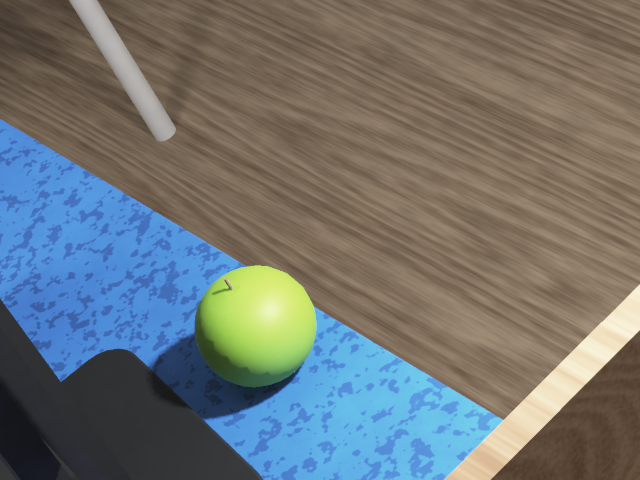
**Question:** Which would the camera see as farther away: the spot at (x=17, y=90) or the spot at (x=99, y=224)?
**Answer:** the spot at (x=17, y=90)

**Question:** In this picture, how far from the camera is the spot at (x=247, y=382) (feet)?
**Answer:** 5.0 feet

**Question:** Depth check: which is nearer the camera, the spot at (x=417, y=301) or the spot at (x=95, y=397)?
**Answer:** the spot at (x=95, y=397)

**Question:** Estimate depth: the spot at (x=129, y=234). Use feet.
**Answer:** 5.7 feet

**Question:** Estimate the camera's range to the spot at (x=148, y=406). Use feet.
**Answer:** 5.2 feet

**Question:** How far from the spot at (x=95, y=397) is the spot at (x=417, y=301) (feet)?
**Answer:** 3.2 feet

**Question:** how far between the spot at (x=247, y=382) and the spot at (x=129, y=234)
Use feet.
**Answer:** 0.8 feet

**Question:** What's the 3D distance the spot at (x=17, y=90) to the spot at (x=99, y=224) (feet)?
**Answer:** 4.7 feet

